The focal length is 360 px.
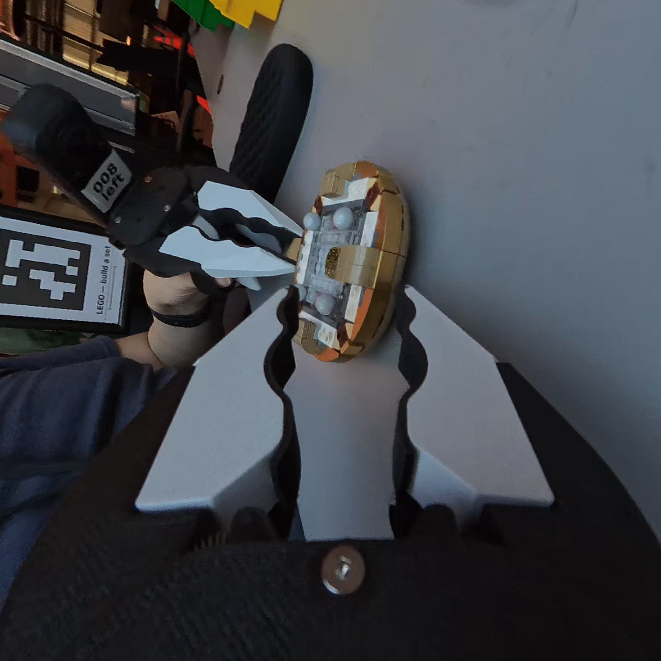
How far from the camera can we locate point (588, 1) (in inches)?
4.09

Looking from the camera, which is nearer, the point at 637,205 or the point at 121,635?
the point at 121,635

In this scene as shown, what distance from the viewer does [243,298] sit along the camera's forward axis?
1.842 ft

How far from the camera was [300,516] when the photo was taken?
250mm

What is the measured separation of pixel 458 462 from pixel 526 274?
2.96 inches

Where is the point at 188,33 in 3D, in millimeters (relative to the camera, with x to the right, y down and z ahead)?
(-517, -1103, 1336)

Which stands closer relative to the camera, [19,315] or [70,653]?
[70,653]

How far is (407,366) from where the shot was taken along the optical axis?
0.108 m

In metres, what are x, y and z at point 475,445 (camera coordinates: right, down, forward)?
(0.029, 0.023, 0.071)

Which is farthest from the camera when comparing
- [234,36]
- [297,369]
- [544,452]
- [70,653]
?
[234,36]

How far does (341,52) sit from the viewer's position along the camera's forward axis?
0.246 m

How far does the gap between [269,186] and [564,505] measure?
1.044 ft

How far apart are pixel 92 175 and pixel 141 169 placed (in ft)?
1.760

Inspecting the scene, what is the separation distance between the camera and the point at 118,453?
75mm

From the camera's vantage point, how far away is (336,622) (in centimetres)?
4.7

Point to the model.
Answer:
(352, 259)

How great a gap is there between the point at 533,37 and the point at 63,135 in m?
0.255

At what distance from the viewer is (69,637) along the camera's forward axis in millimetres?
51
